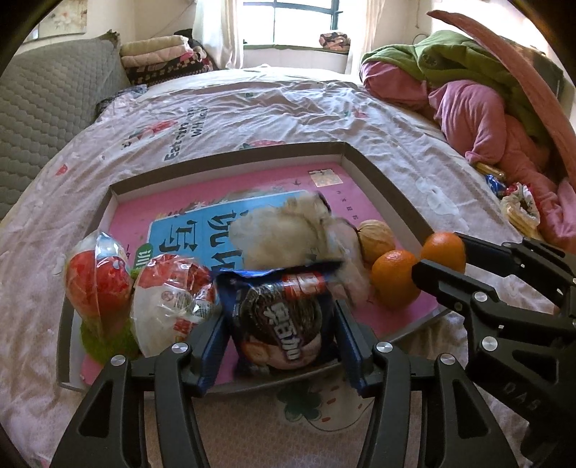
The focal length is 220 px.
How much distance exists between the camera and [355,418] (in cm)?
9.8

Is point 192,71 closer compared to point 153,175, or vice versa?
point 153,175

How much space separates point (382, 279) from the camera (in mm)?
132

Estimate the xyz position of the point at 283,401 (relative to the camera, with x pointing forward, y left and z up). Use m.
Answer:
(0.108, 0.001, -0.091)

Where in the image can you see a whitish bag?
(288, 230)

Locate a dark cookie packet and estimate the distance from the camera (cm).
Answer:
[284,324], 9.6 cm

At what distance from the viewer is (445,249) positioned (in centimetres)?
10.7

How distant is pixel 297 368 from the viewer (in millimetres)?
98

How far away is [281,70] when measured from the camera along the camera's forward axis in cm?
102.2

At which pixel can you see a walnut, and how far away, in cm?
[378,236], 15.5 cm

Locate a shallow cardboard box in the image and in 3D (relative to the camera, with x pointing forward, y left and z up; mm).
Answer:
(382, 180), at (210, -102, 70)

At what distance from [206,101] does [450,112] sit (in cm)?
66.0

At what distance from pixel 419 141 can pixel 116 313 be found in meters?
0.52

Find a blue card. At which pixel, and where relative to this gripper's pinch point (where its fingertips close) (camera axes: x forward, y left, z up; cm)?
(202, 230), offset (6.3, 7.5, 5.0)

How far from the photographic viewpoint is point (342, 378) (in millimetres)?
117

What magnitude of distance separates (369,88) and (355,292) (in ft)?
2.81

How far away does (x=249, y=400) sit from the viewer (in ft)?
0.36

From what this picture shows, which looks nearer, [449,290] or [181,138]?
[449,290]

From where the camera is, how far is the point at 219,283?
10.9cm

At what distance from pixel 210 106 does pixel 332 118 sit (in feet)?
0.95

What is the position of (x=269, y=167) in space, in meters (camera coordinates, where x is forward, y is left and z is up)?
(0.255, 0.018, 0.095)
